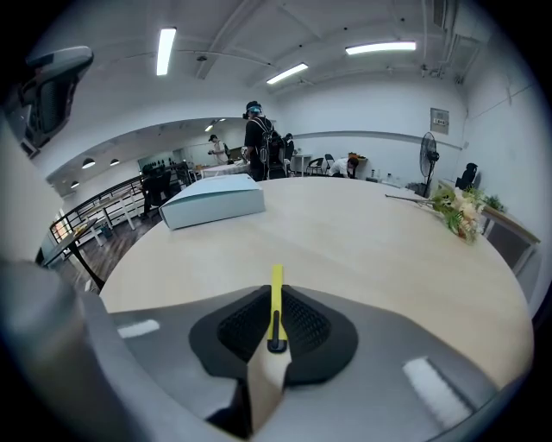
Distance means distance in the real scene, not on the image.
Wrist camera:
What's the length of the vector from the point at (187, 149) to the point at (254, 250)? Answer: approx. 737.8 centimetres
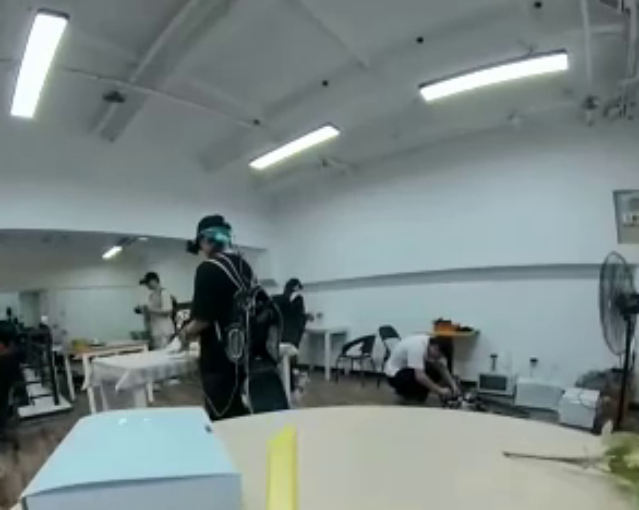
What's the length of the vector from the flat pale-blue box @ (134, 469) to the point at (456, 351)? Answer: approx. 450.5 centimetres
